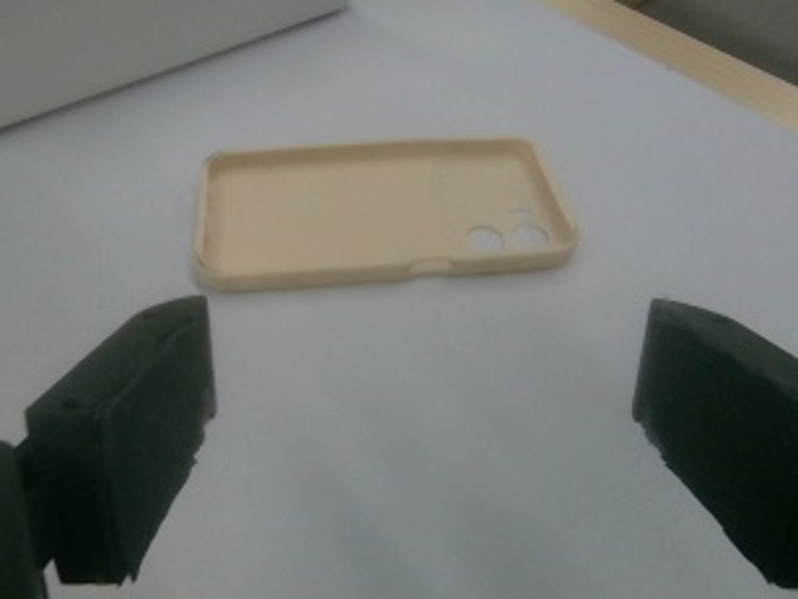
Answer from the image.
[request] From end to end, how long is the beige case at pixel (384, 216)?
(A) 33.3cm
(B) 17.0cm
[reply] B
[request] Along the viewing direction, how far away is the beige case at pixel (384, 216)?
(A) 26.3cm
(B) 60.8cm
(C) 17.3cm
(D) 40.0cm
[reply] A
